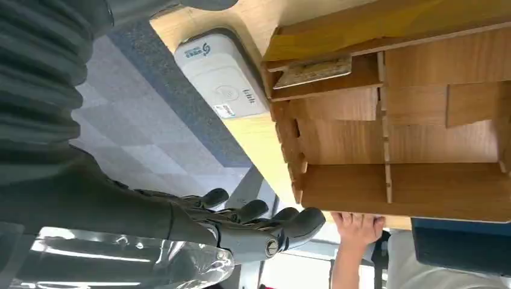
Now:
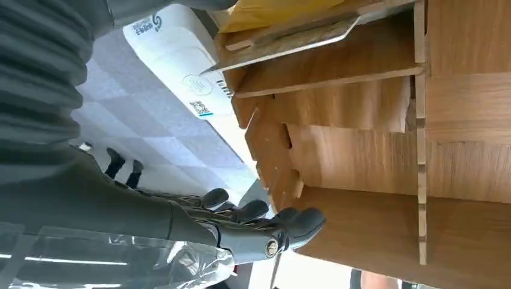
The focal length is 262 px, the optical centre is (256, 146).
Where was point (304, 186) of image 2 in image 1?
[308, 164]
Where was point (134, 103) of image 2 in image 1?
[114, 111]
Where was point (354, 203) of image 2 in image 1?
[344, 172]
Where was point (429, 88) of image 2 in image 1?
[388, 94]
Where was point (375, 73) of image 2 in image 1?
[359, 86]
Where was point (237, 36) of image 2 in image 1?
[275, 63]
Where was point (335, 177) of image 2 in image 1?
[331, 155]
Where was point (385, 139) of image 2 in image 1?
[364, 127]
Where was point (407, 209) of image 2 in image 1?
[379, 173]
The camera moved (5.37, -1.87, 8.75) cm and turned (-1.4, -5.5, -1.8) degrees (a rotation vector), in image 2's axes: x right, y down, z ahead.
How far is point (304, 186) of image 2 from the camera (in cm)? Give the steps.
In image 1: (308, 164)
Lens distortion: small
Without the rotation = (308, 164) rotated by (1.4, 5.5, 1.8) degrees = (334, 160)
Parallax in x = 334 - 304 = 30 px
Pixels from centre = 334 - 256 = 78 px
Depth = (focal length * move right - pixels from centre * move ahead) / parallax = (262 * 5.37 - 78 * 8.75) / 30 = (1406.94 - 682.5) / 30 = 724.44 / 30 = 24.1 cm
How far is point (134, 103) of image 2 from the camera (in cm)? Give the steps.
In image 1: (114, 111)
Lens distortion: small
Without the rotation = (114, 111) rotated by (1.4, 5.5, 1.8) degrees = (146, 102)
Parallax in x = 146 - 134 = 12 px
Pixels from centre = 146 - 256 = -110 px
Depth = (focal length * move right - pixels from centre * move ahead) / parallax = (262 * 5.37 - (-110) * 8.75) / 12 = (1406.94 - (-962.5)) / 12 = 2369.44 / 12 = 197.5 cm
